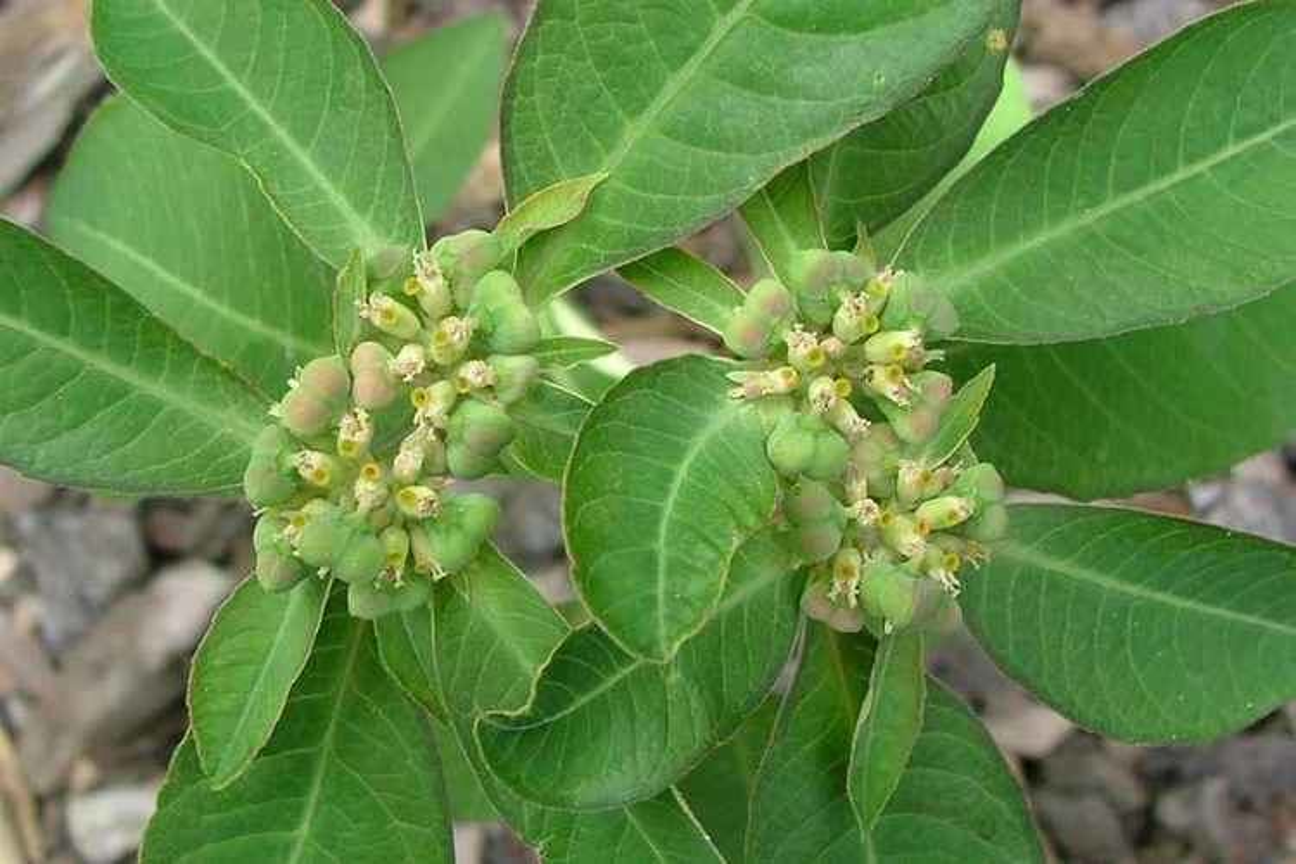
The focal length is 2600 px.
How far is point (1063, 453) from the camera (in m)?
0.205
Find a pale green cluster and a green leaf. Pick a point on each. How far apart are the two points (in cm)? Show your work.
Pale green cluster: at (396, 432), depth ≈ 17.0 cm
Green leaf: at (647, 700), depth ≈ 16.8 cm
Difference across the image ≈ 2.4 cm
Depth difference = 17.0 − 16.8 = 0.2 cm
Distance = √(difference across the image² + depth difference²) = √(2.4² + 0.2²) = 2.4 cm
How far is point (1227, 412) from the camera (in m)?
0.206
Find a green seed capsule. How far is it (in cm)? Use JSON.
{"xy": [386, 597], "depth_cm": 16.7}
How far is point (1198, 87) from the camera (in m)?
0.174
